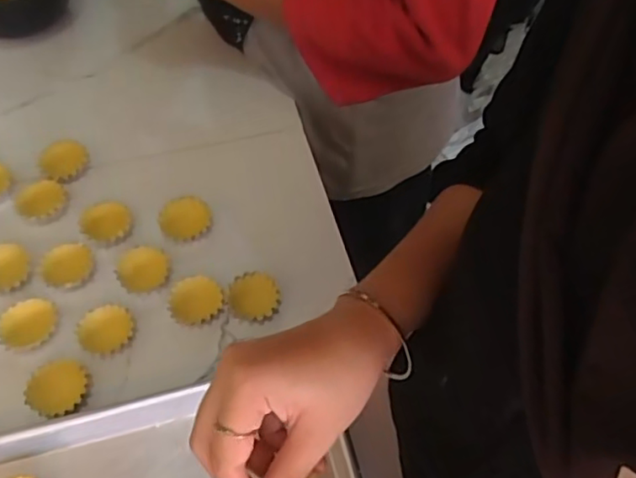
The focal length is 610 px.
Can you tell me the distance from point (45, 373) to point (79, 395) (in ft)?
0.10

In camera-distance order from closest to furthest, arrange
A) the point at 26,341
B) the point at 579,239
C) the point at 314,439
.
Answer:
the point at 579,239 < the point at 314,439 < the point at 26,341

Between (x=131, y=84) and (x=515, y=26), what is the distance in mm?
444

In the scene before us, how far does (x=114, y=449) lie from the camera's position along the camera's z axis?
1.462 feet

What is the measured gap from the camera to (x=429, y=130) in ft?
2.35

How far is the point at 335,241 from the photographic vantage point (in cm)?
54.1

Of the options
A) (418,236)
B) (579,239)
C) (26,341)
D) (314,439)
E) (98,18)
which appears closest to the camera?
(579,239)

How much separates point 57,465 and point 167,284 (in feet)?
0.52

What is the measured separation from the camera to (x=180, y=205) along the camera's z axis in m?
0.54

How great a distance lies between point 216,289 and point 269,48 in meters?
0.25

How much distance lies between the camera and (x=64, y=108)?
612 mm

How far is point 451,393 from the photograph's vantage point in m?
0.31

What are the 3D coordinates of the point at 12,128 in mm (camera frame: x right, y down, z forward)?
(-306, -111, 610)

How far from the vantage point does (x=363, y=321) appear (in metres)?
0.32

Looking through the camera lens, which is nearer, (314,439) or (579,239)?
(579,239)

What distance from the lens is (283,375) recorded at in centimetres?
28.7

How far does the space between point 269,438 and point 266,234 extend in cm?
24.8

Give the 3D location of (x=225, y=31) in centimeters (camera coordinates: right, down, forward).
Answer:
(-9.7, -21.7, 63.7)

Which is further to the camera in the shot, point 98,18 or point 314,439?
point 98,18

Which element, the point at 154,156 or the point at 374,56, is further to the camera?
the point at 154,156

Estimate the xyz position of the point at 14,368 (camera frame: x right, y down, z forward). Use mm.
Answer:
(-235, 100, 472)

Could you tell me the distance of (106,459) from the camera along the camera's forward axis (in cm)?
44.3

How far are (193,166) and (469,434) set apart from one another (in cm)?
39.8
